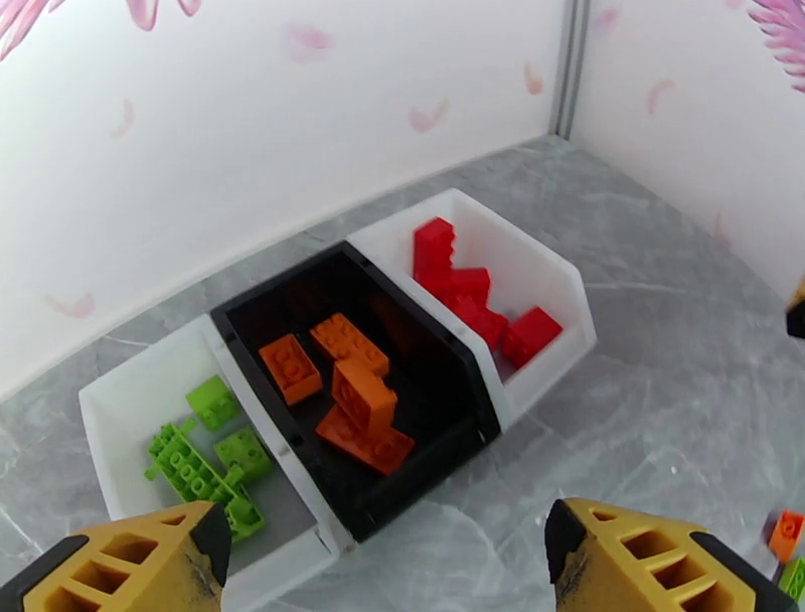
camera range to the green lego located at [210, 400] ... 11.3 inches.
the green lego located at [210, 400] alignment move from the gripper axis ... Left by 5.3 inches; down by 3.9 inches.
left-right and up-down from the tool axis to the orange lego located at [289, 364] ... Left by 3.1 inches; down by 3.6 inches.
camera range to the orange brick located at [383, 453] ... 11.0 inches.
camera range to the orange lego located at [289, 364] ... 12.4 inches.
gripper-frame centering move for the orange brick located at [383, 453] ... Left by 0.3 inches; down by 5.0 inches.
